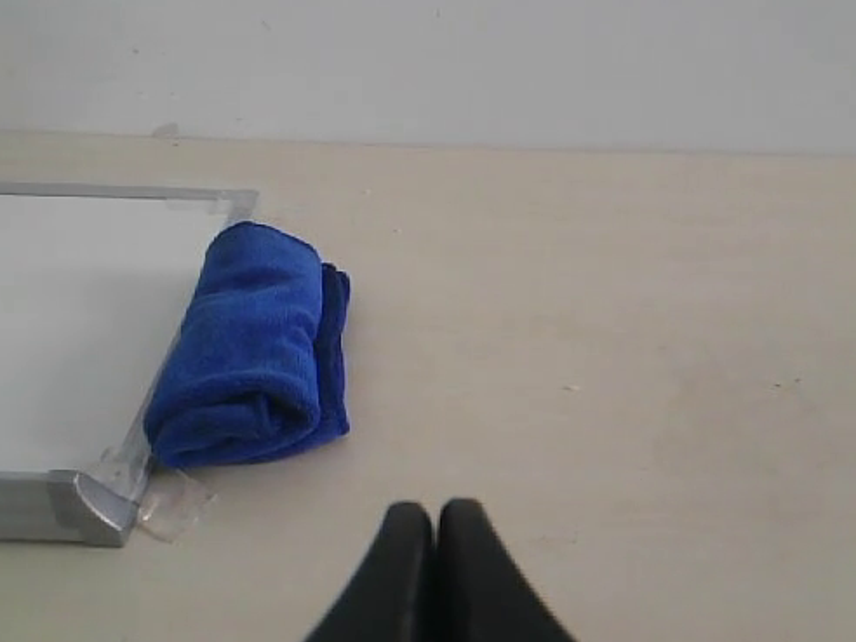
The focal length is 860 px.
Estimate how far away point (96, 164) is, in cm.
62.8
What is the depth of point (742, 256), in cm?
54.2
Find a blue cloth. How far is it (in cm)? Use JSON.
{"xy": [249, 390], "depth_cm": 37.1}
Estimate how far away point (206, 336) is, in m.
0.399
